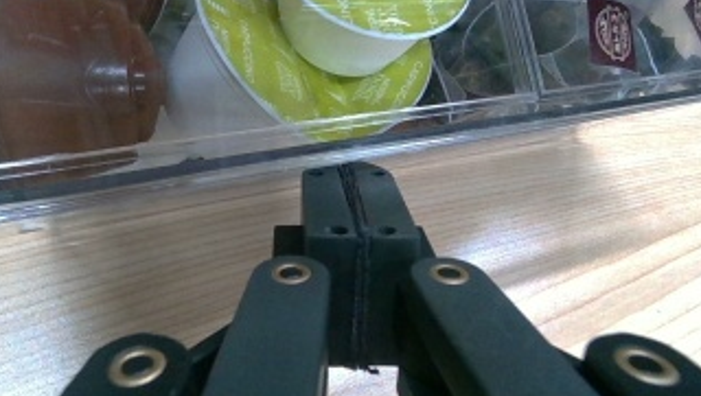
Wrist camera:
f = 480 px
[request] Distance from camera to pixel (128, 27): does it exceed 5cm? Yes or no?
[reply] yes
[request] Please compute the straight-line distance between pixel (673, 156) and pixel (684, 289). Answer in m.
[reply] approx. 0.088m
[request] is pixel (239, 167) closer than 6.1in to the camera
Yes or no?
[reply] yes
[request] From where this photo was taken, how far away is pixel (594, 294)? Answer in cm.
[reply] approx. 20.1cm
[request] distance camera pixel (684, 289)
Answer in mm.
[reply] approx. 217mm
